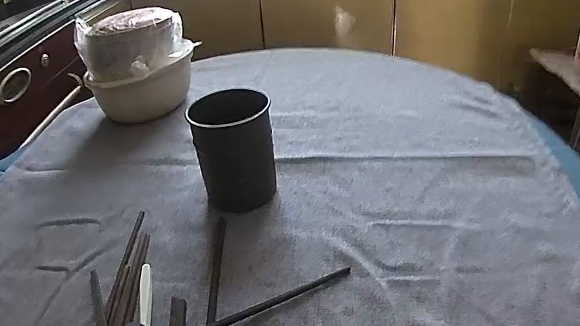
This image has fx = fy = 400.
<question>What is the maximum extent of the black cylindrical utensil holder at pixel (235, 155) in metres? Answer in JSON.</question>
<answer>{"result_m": 0.128}</answer>
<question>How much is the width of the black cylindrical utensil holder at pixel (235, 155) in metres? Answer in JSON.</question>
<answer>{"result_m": 0.074}</answer>
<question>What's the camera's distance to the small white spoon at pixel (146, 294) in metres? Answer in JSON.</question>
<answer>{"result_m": 0.321}</answer>
